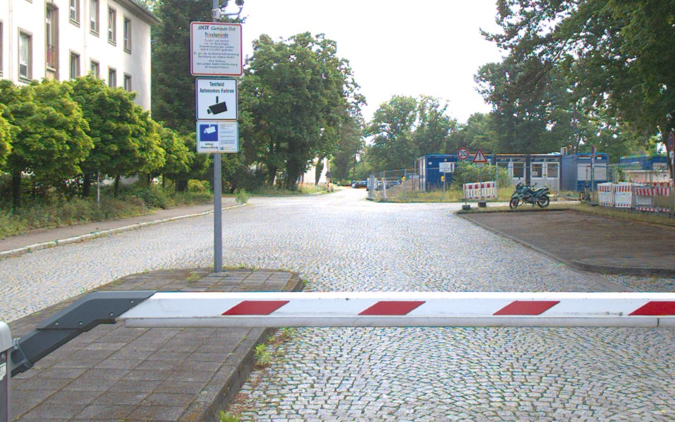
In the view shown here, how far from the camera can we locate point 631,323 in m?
2.91

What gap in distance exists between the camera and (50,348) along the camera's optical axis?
2965 millimetres

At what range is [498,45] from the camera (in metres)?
42.4

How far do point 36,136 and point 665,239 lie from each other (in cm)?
1814

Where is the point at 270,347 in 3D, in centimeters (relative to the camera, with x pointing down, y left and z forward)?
(108, 56, 683)

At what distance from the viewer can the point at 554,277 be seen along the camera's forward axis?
13.9 m

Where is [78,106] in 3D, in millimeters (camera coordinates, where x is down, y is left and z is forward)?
(-3212, 8254, 26261)

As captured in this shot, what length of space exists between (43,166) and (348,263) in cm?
1392

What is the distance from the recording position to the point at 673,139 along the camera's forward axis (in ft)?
116

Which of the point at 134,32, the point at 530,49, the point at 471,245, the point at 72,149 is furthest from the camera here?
the point at 134,32

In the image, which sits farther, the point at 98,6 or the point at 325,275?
the point at 98,6

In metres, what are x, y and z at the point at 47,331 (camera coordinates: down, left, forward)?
(0.41, 1.05, 3.03)

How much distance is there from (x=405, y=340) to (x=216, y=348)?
2132 millimetres

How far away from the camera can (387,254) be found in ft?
56.5

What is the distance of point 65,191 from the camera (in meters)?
34.4

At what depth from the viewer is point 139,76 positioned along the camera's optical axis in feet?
175

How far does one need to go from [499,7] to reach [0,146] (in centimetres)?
2612

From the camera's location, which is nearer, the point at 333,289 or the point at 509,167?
the point at 333,289

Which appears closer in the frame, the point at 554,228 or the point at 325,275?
the point at 325,275

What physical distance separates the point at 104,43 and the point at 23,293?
37670mm

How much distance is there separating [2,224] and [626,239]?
54.7 ft

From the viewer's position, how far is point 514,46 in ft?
128

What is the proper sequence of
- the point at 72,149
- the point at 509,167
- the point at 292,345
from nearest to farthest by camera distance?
the point at 292,345
the point at 72,149
the point at 509,167
